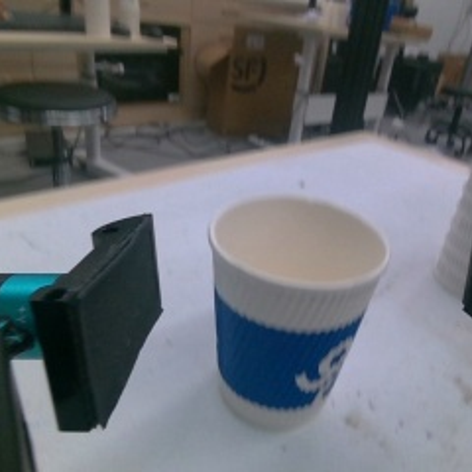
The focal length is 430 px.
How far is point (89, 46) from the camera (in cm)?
129.0
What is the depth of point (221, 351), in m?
0.192
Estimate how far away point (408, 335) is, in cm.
28.0
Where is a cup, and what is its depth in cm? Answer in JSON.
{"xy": [297, 311], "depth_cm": 15.7}
